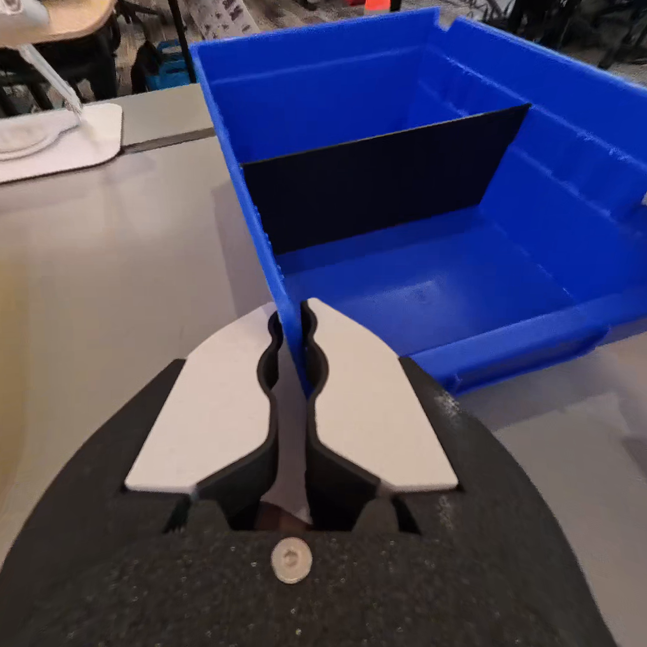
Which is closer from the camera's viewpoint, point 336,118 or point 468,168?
point 468,168

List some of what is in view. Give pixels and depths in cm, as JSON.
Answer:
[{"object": "grey table", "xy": [94, 276], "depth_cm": 24.5}, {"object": "black divider", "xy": [372, 182], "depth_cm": 22.9}, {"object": "blue plastic bin", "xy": [329, 113], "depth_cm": 31.4}]

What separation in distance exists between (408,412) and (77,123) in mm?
521

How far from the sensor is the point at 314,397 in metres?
0.08

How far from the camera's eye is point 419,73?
1.032 ft

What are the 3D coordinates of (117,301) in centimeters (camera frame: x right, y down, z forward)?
(-15.0, -1.6, 23.0)

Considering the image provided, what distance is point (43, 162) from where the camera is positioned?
34.1cm

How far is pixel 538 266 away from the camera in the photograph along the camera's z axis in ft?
0.81

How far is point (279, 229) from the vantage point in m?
0.23

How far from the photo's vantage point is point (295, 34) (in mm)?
263

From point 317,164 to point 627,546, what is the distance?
23.9cm

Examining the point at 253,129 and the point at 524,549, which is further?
the point at 253,129

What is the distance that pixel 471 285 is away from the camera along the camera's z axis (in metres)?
0.24

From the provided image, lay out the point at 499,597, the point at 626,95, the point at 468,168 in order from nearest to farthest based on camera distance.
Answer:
the point at 499,597, the point at 626,95, the point at 468,168

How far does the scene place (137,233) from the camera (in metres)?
0.28

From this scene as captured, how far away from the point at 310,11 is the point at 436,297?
4.33 m

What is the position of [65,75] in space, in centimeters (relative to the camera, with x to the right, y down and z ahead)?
(-108.1, -103.4, 132.2)

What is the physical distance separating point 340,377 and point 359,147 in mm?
169
